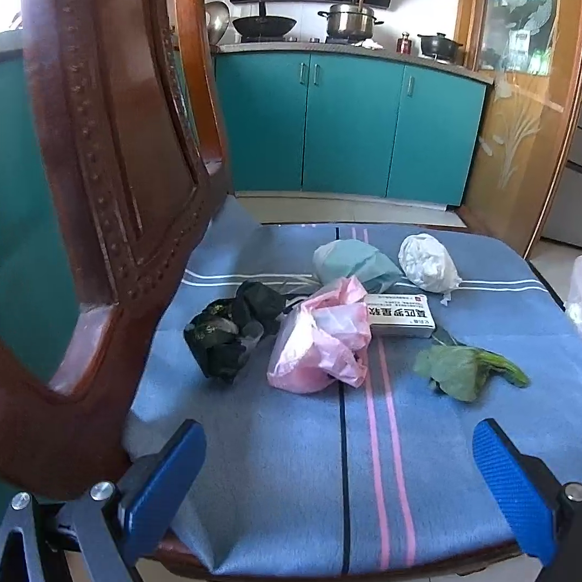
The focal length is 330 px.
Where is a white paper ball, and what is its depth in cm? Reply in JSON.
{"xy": [430, 263], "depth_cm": 31.3}
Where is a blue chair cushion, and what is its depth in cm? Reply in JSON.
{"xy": [296, 458], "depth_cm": 19.9}
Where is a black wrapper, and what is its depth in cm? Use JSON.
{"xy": [229, 334], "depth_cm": 21.7}
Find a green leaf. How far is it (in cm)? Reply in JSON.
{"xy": [465, 366], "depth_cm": 22.2}
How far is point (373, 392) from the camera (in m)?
0.24
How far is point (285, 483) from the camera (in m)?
0.19
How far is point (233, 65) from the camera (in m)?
1.04
